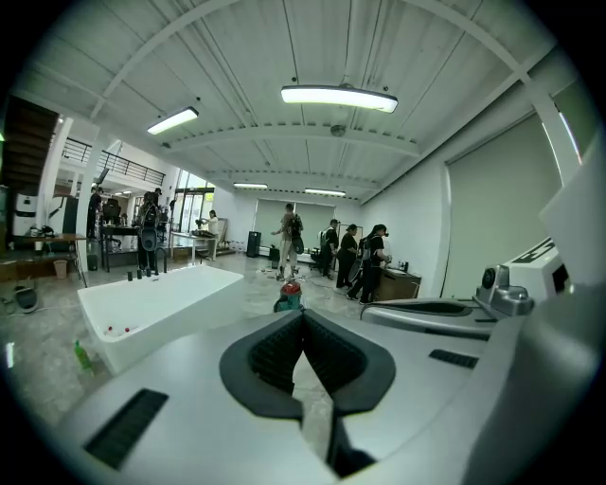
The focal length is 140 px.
distant one of the spot at x=228, y=278, the brown wooden counter at x=397, y=284 - the brown wooden counter at x=397, y=284
3D distance between the spot at x=183, y=260 and the spot at x=295, y=163 - 4.3 metres
extra camera distance the spot at x=366, y=178 compared to the spot at x=186, y=332 - 3.0 metres
depth at the spot at x=246, y=114 - 1.8 metres
the spot at x=183, y=260 observed depth - 3.6 metres
est. distance the brown wooden counter at x=397, y=284 to the spot at x=228, y=278 - 2.5 metres
